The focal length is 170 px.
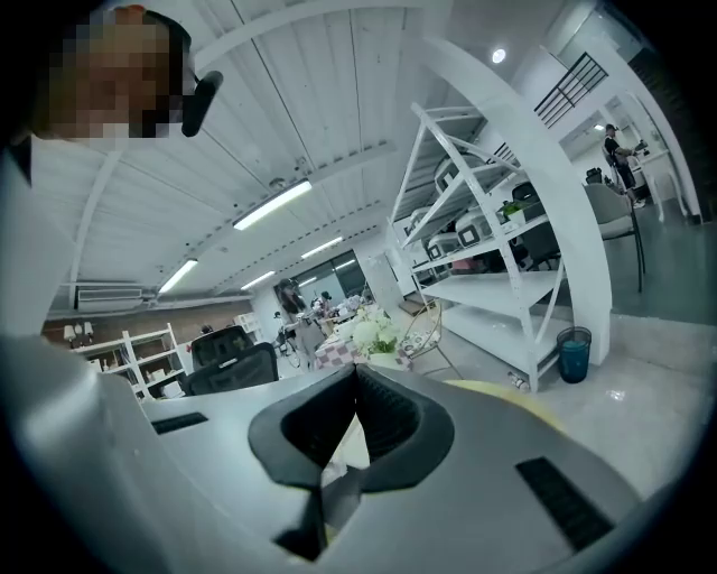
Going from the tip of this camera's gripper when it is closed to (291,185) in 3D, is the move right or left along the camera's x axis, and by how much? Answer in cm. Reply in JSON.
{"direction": "left", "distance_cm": 80.2}

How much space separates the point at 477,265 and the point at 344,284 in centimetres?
337.4

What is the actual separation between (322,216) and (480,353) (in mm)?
3627

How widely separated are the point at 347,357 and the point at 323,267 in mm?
3724

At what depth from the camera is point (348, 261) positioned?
4.846m

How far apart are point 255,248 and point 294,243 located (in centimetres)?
99.8

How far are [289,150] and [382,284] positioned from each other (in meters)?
4.207

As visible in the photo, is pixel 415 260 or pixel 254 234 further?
pixel 415 260

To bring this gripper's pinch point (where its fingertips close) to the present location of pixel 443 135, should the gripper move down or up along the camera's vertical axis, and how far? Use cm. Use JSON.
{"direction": "up", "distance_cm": 89.6}

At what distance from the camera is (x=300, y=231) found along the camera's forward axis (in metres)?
3.703

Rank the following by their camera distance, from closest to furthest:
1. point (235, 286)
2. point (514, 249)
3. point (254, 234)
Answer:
point (514, 249) < point (254, 234) < point (235, 286)

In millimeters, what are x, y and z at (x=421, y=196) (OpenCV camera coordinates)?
(806, -1113, 1954)

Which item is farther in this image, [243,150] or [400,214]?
[400,214]

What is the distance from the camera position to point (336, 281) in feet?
15.321

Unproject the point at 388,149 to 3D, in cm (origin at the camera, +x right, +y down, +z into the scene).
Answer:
(42.9, -196.2, 207.6)

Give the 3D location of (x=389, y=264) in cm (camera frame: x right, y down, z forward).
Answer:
(95.5, -61.4, 522.5)

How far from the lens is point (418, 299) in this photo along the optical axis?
4.364 m

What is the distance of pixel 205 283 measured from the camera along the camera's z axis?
11.601 ft

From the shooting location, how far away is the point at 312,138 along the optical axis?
1.572 m

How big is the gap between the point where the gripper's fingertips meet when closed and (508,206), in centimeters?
133.0

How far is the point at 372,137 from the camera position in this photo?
187.9cm

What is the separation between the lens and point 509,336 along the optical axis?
1.149 m

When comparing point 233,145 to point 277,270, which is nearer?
point 233,145

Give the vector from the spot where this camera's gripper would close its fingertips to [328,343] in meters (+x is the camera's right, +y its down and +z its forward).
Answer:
(-0.243, 0.447, 1.239)

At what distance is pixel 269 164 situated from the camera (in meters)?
1.647

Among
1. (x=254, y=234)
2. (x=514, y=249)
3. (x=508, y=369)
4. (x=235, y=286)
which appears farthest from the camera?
(x=235, y=286)

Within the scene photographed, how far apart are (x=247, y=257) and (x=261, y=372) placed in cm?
363.9
